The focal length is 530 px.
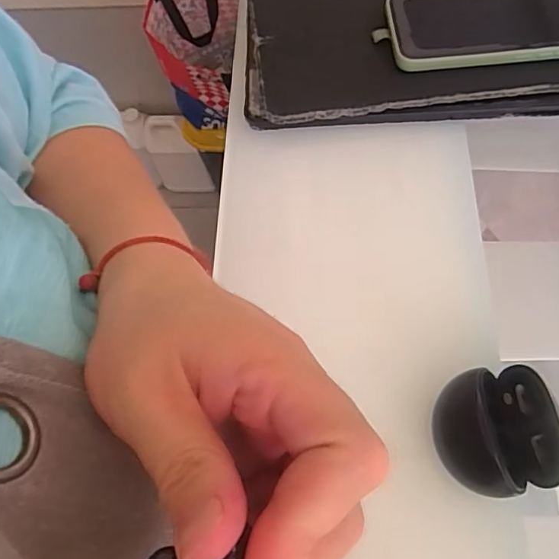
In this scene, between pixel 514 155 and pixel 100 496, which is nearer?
pixel 100 496

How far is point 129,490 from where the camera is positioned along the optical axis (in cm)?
17.5

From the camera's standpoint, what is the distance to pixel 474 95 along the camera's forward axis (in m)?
0.358

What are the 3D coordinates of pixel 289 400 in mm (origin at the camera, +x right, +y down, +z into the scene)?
(3, 31, 133)

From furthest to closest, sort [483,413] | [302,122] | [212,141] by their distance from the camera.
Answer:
[212,141] → [302,122] → [483,413]

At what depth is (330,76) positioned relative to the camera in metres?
0.376

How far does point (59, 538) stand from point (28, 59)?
0.758ft

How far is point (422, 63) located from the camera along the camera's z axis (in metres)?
0.368

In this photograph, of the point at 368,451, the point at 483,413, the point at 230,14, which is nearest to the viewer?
the point at 368,451

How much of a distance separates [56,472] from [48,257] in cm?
7.2

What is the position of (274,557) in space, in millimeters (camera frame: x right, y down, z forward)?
(-1, 61, 116)

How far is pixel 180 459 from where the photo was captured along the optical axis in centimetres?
13.7

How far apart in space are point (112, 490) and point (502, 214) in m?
0.983

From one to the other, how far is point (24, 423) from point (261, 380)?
77mm

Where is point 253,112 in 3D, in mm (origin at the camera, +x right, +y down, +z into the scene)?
(-17, -118, 373)

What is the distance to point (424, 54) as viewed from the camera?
36.6cm

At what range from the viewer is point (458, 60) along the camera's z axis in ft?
1.205

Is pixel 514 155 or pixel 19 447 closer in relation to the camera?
pixel 19 447

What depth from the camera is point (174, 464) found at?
0.136m

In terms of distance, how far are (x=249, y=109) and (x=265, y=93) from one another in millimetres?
16

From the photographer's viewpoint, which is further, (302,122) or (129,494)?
(302,122)

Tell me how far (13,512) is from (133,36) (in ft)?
4.615

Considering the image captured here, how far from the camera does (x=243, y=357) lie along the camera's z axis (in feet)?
0.467
